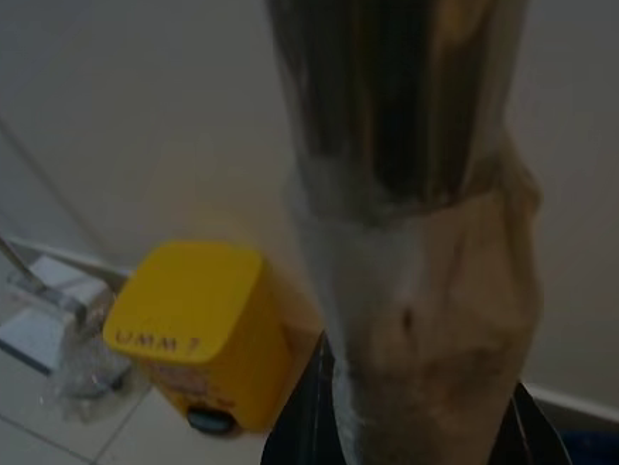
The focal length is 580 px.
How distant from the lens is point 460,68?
0.061 meters

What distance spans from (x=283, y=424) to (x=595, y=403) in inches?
36.83

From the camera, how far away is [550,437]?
2.65 inches

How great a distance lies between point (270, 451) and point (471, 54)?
5.1 centimetres

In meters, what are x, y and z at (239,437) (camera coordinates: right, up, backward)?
(-0.128, -0.378, -1.058)

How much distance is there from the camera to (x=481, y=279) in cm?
6.3

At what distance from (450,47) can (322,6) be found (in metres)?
0.014

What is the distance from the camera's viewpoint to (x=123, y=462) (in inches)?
42.30

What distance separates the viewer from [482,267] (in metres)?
0.063

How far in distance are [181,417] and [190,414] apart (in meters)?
0.060

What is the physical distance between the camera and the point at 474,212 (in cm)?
6.4

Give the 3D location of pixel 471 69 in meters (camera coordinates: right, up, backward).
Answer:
(0.018, 0.018, -0.062)

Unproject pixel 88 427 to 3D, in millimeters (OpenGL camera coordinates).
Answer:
(-430, -382, -1149)

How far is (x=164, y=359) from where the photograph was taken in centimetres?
89.6

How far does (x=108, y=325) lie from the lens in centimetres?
95.5

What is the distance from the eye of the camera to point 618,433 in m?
0.855

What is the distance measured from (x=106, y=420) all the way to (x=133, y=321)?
1.077 feet
